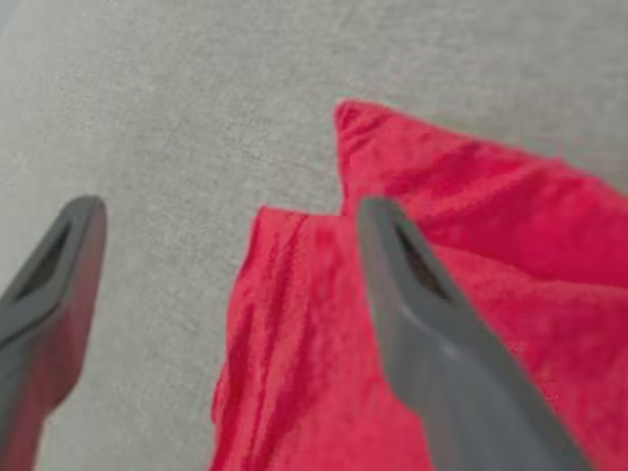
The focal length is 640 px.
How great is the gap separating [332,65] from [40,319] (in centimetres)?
20.8

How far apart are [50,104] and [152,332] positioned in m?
0.211

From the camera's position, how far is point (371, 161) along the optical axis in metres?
0.183

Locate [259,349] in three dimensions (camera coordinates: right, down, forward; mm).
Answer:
(-17, 34, 193)

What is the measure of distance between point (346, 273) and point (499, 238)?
0.042 metres

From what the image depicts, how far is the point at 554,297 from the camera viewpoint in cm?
16.4

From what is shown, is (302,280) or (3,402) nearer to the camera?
(3,402)

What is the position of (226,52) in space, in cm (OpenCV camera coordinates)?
(-4.3, -9.1, 30.8)

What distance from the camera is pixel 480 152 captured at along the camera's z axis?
0.174 m

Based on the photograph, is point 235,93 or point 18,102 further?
point 18,102

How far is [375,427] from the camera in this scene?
178 millimetres

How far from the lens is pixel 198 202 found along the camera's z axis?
0.937ft

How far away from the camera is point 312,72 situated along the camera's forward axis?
0.270 m

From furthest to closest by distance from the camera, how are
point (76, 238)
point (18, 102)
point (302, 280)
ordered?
point (18, 102) → point (302, 280) → point (76, 238)

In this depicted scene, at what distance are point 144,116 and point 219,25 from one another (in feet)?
0.206

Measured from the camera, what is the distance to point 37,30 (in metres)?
0.472

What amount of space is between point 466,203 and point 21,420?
0.426ft

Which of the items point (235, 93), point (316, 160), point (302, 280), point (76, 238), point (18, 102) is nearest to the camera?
point (76, 238)

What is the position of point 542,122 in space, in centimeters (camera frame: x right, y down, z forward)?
(7.0, -3.5, 20.5)

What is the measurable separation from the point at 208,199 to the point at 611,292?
0.170m

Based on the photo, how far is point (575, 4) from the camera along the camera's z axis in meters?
0.214

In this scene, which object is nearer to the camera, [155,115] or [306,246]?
[306,246]

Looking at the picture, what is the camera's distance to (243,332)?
19.6 centimetres
